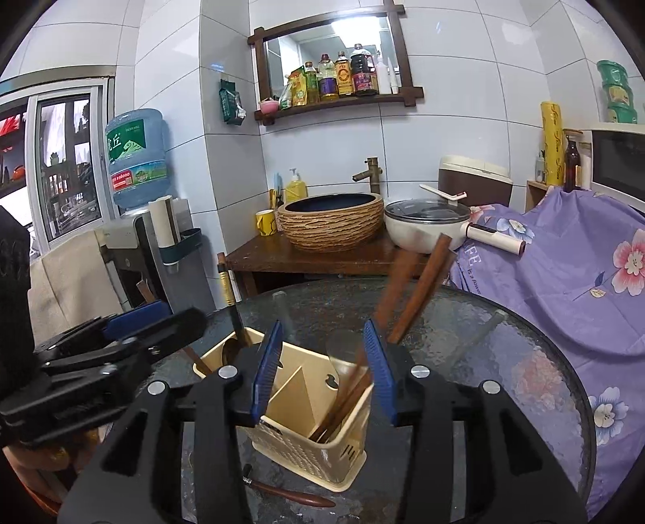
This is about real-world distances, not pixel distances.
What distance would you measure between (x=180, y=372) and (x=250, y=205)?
85.0cm

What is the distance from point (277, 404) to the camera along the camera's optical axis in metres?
0.184

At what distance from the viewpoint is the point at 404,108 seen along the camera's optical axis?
2.905 feet

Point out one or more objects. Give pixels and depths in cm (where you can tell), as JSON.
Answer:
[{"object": "round glass table", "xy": [504, 343]}, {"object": "cream two-compartment utensil holder", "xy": [306, 439], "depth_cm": 11.8}, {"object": "wooden-handled utensil", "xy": [290, 493]}]

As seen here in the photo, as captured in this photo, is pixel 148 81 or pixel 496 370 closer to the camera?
pixel 496 370

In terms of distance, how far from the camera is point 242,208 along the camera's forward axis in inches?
40.71

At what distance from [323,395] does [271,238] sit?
916 millimetres

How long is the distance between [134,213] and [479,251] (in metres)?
1.165

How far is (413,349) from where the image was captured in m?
0.379

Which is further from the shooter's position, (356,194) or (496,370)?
(356,194)

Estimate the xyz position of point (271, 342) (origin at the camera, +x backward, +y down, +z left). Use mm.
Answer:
(-106, 37, 23)

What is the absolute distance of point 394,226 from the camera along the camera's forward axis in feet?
2.346

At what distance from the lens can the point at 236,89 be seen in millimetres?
884

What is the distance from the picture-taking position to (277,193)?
1.159 m

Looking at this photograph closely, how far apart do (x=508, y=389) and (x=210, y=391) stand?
383 mm

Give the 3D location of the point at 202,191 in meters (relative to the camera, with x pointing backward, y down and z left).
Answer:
(-0.866, -0.269, 0.471)

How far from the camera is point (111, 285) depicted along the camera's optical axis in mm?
816

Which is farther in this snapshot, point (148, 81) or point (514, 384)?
point (148, 81)
